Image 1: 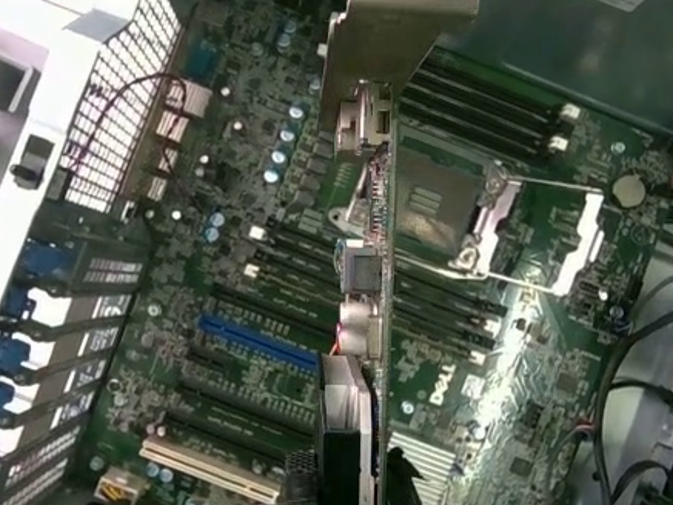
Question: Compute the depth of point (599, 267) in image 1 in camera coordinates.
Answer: 0.372 m

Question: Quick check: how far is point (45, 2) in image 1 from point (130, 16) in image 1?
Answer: 0.203 m

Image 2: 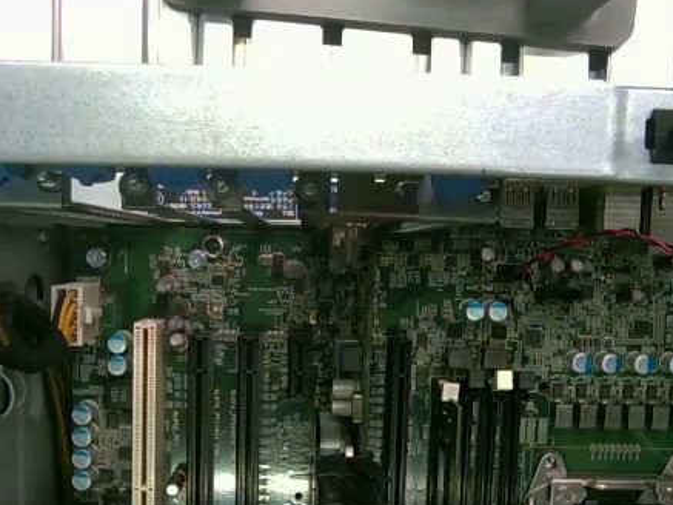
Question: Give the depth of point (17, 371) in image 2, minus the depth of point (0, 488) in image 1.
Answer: -0.058 m

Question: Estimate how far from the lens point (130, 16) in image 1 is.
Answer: 0.237 m

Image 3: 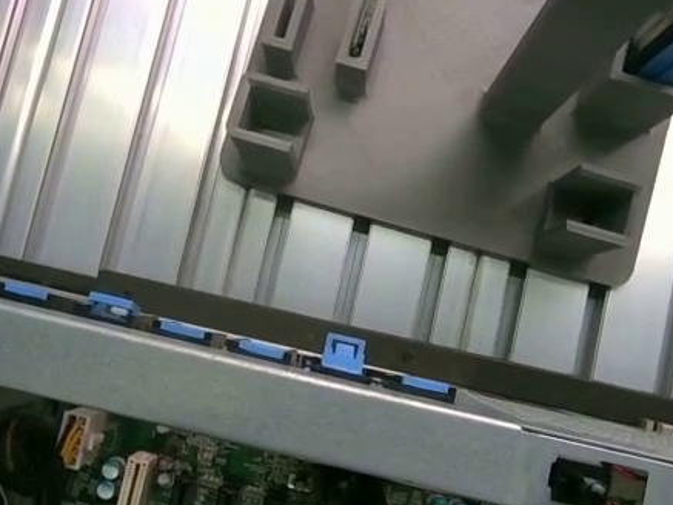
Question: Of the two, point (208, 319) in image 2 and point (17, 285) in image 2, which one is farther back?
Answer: Point (208, 319) in image 2

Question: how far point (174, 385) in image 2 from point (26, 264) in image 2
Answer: 0.074 m

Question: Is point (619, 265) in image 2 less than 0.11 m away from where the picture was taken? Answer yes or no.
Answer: No

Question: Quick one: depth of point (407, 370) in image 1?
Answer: 0.366 m

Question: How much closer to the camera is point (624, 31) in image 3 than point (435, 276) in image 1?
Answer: 0.170 m

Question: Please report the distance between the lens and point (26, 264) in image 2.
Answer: 0.222 m

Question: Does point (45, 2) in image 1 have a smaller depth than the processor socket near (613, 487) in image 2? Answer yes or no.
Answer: No

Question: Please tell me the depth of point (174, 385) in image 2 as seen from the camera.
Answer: 0.246 m

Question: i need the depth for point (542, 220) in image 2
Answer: 0.240 m

